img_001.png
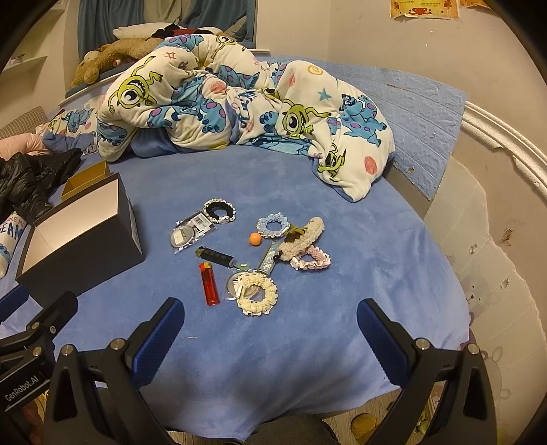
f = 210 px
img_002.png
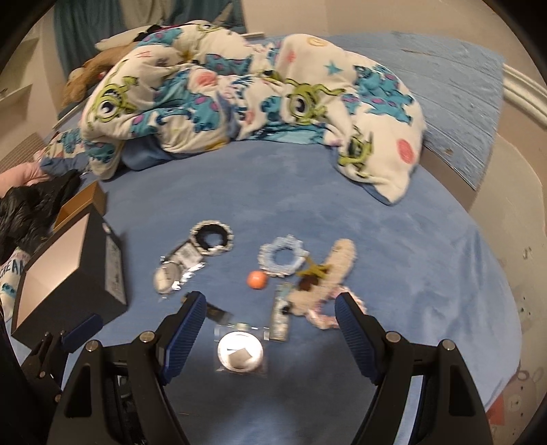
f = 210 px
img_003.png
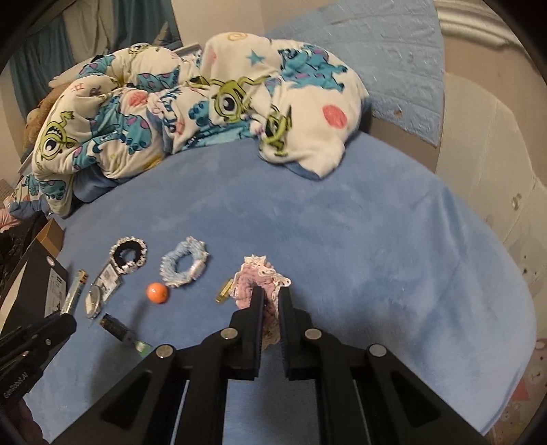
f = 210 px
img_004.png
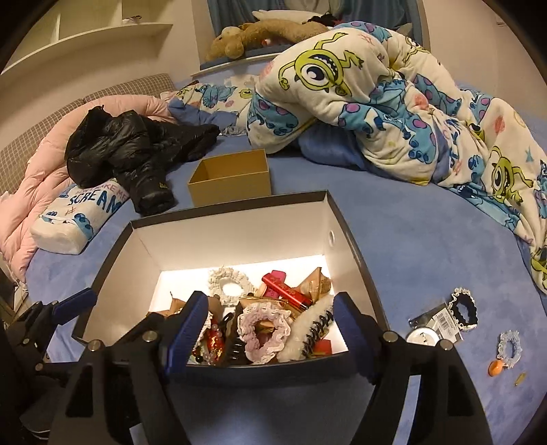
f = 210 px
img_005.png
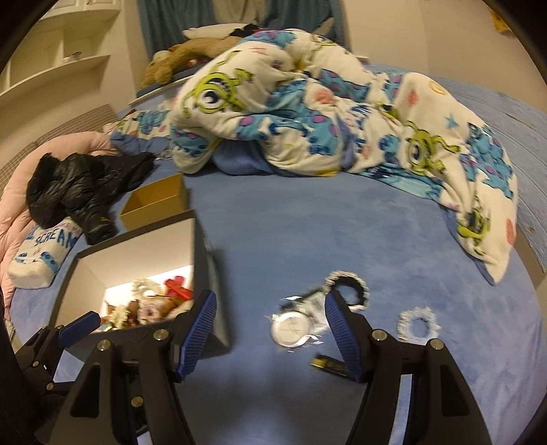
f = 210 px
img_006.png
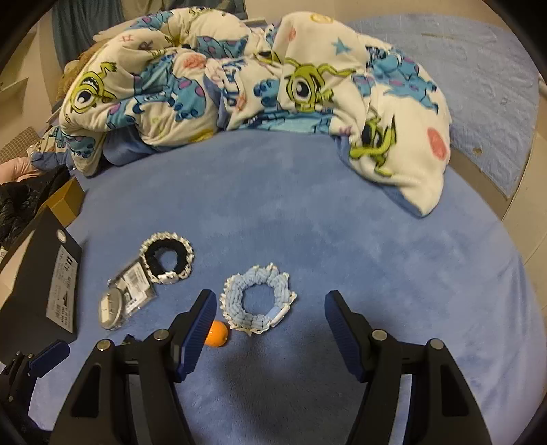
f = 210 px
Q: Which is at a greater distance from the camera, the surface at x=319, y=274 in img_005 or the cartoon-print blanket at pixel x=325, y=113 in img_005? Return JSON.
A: {"value": "cartoon-print blanket at pixel x=325, y=113 in img_005"}
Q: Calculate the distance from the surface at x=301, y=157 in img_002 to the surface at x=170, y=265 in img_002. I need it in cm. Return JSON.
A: {"value_cm": 38.1}
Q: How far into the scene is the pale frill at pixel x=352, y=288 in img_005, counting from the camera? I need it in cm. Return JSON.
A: {"value_cm": 30.6}
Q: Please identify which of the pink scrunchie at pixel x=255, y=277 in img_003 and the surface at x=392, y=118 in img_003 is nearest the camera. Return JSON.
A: {"value": "pink scrunchie at pixel x=255, y=277 in img_003"}
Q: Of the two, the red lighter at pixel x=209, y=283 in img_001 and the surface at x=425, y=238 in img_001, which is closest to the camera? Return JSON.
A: {"value": "red lighter at pixel x=209, y=283 in img_001"}
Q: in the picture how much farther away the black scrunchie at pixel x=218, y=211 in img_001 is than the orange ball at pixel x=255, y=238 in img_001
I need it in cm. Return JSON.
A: {"value_cm": 8.0}
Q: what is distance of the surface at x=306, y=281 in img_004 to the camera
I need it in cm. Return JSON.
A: {"value_cm": 27.4}
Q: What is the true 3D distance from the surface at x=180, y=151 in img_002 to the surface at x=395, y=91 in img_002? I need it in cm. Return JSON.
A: {"value_cm": 69.7}
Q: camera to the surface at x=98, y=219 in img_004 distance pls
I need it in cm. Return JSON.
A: {"value_cm": 49.9}
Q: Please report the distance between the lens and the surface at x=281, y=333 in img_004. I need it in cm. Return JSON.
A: {"value_cm": 17.5}
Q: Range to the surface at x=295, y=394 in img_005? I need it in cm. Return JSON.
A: {"value_cm": 20.6}
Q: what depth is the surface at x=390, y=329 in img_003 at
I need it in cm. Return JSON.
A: {"value_cm": 14.0}
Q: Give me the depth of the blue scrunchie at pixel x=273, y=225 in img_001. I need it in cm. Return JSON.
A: {"value_cm": 43.0}
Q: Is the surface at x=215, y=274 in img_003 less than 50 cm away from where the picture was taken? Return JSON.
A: {"value": true}
